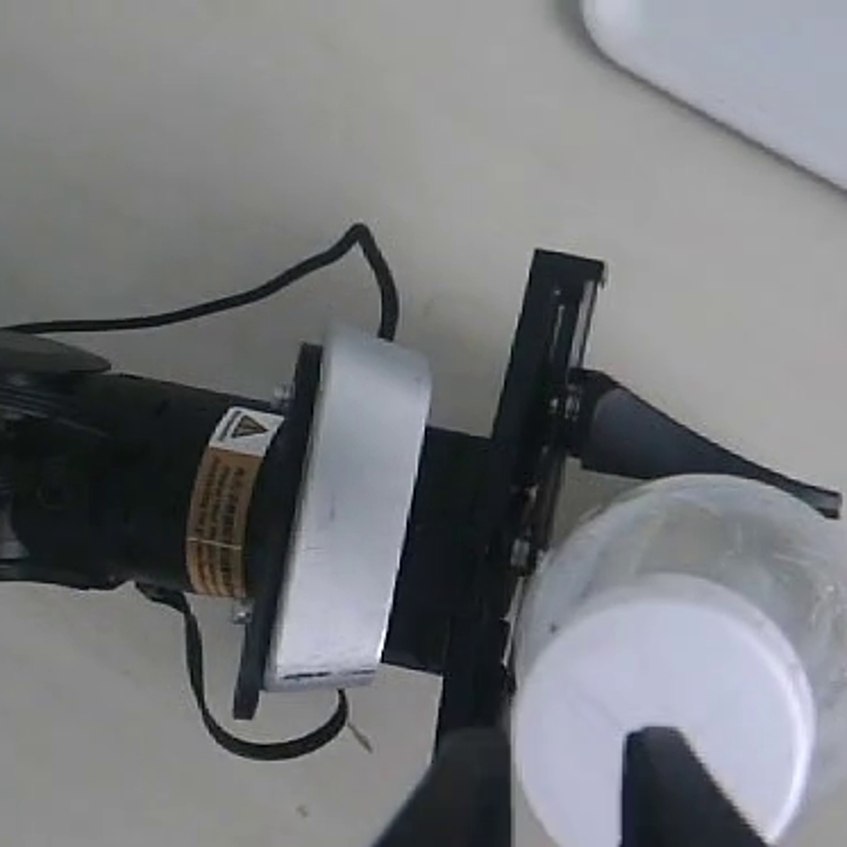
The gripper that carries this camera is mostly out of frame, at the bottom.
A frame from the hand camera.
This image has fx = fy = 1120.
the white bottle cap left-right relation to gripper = Right
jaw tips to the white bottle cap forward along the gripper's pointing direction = 3.6 centimeters
